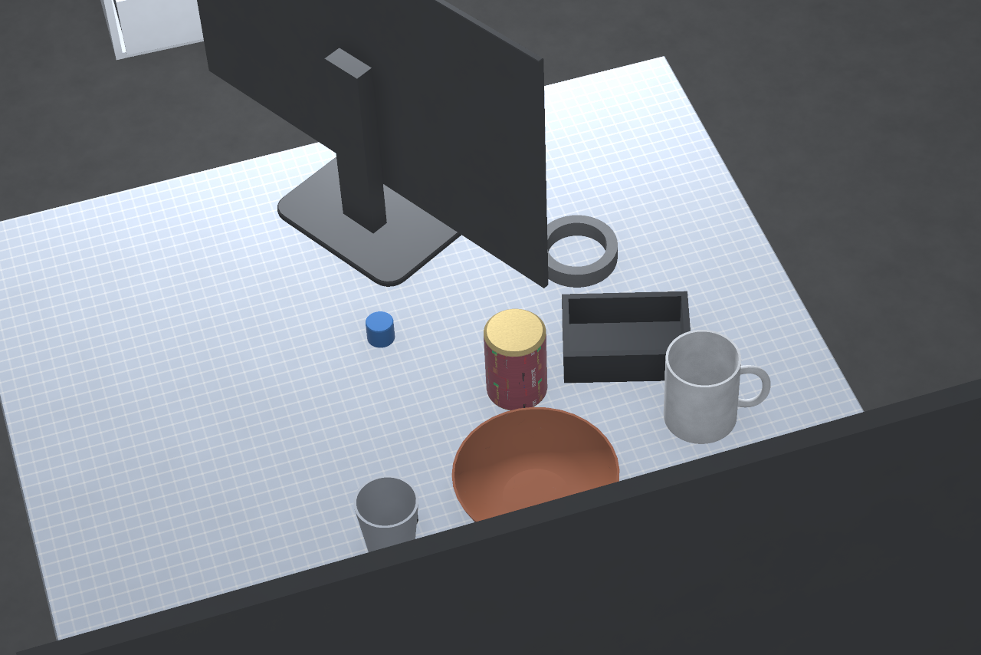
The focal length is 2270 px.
(1) please estimate depth for the bowl at 529,461
Solution: 2.68 metres
(2) please estimate depth for the tray at 621,334
Solution: 2.80 metres
(3) please estimate depth for the monitor at 397,126
Solution: 2.77 metres
(4) please estimate depth for the mug at 706,386
Solution: 2.61 metres
(5) please estimate depth for the surface at 382,587
Solution: 1.96 metres
(6) please estimate depth for the surface at 519,484
Solution: 2.65 metres
(7) what is distance between the monitor at 397,126 and the mug at 706,386
Solution: 0.50 metres
